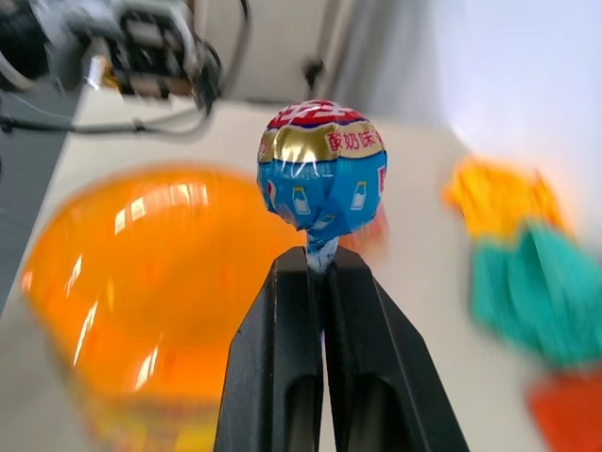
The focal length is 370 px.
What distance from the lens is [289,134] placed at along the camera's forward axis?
79 millimetres

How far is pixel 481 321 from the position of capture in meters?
0.423

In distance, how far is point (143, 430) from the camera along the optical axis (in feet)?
0.572

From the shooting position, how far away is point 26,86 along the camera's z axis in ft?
0.912

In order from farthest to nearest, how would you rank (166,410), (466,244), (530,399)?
(466,244) > (530,399) > (166,410)

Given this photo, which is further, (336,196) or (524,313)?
(524,313)

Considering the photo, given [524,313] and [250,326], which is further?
[524,313]

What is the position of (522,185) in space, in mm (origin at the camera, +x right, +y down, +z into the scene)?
(365, -66, 614)

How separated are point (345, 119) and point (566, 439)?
0.411 metres

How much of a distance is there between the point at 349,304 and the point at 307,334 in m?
0.011

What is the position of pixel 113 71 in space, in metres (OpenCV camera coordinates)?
(-0.129, -0.107, 0.251)

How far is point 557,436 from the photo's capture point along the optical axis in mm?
345

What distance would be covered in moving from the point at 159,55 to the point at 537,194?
1.958 feet

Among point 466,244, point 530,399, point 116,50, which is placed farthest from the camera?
point 466,244

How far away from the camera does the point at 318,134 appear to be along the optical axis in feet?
0.256

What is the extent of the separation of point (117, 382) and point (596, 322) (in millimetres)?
461

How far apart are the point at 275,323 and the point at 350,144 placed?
1.55 inches

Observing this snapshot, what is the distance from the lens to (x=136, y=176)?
215mm

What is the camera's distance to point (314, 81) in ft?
3.396

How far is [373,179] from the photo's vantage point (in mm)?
78

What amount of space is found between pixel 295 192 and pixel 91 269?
13.4cm

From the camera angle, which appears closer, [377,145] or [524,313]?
[377,145]

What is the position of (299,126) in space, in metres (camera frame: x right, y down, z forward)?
(-0.001, -0.022, 0.080)
